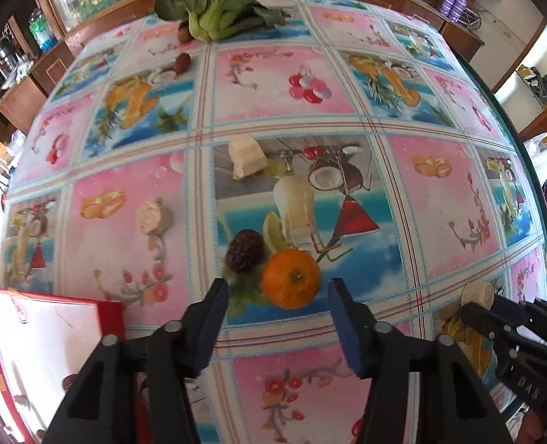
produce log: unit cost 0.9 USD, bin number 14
Operator: Estimate the camera's range to the point at (282, 79). Use cm.
Robot: roughly 19 centimetres
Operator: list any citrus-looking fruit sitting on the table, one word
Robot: Orange
Operator: From this vantage point, how far off is the wrinkled dark red date near (244, 249) (cm)?
Robot: roughly 13 centimetres
Operator: what depth is the orange near (291, 278) at
Use cm.
Robot: roughly 11 centimetres
Operator: depth from camera for the point at (399, 306)
Use cm.
Robot: roughly 13 centimetres
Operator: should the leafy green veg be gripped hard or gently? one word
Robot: Gently
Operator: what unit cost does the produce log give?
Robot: 0.9 USD
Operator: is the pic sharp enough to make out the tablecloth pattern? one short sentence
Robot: Yes, the tablecloth pattern is clear.
